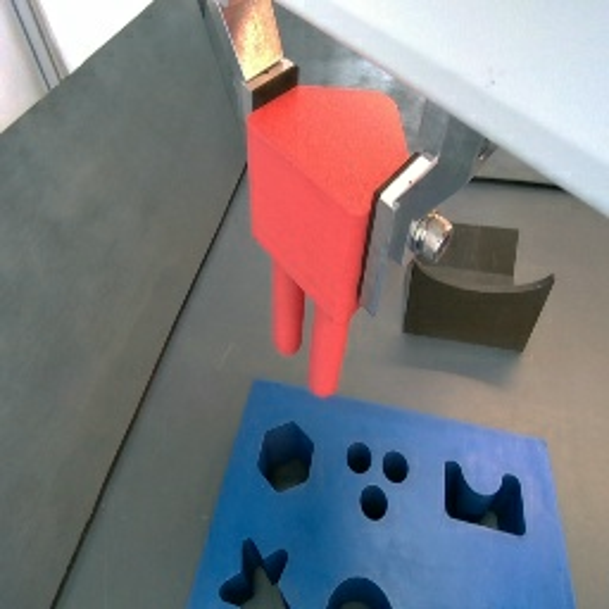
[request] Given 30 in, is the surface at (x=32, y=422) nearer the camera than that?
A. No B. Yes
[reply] B. Yes
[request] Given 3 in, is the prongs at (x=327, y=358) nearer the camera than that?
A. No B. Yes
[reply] A. No
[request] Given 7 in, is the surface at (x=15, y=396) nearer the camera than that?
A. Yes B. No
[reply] B. No
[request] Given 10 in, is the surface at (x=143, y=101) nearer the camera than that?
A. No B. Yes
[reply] A. No
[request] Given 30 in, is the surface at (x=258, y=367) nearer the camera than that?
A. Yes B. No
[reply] A. Yes
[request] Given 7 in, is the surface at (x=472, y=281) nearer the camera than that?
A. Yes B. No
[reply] B. No
